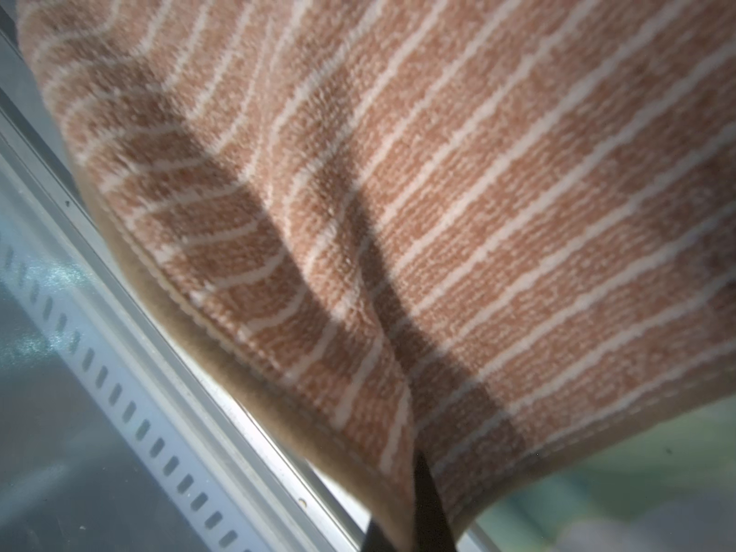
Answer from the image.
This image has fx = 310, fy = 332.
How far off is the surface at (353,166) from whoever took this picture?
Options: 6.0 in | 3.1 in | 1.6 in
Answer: 3.1 in
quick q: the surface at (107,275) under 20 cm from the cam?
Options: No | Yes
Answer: Yes
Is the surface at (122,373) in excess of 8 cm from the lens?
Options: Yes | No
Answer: Yes
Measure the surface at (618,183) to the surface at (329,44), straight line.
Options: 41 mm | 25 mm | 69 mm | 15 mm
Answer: 69 mm
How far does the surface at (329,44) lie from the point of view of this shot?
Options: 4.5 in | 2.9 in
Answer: 2.9 in
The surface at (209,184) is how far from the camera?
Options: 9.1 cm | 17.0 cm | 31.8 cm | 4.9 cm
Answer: 9.1 cm
